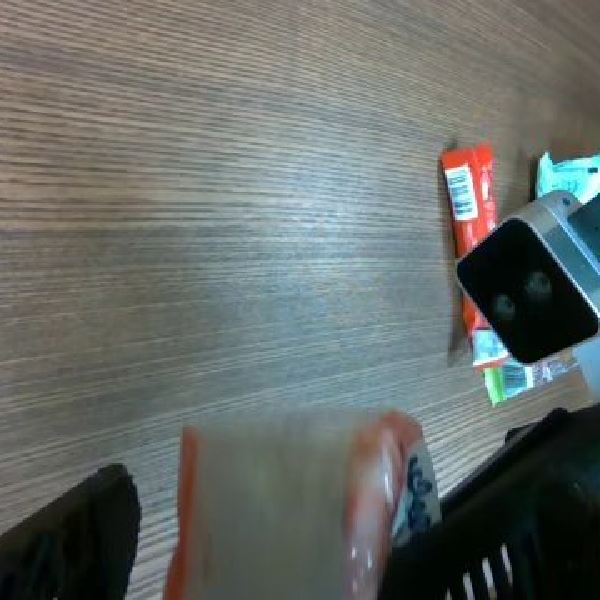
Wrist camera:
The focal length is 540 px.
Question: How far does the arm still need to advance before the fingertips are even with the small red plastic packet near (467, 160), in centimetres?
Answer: Around 26.2 centimetres forward.

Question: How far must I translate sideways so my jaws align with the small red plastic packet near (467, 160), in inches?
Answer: For the small red plastic packet near (467, 160): 3.0 inches to the right.

